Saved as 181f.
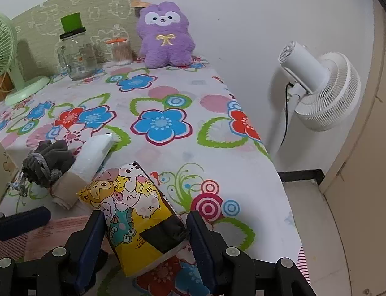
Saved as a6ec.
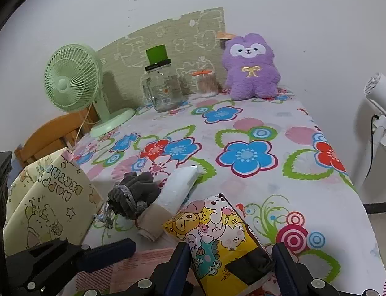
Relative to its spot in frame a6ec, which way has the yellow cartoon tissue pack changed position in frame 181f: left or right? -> left
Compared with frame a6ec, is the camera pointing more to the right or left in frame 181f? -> right
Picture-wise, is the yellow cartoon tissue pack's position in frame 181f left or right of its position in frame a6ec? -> left
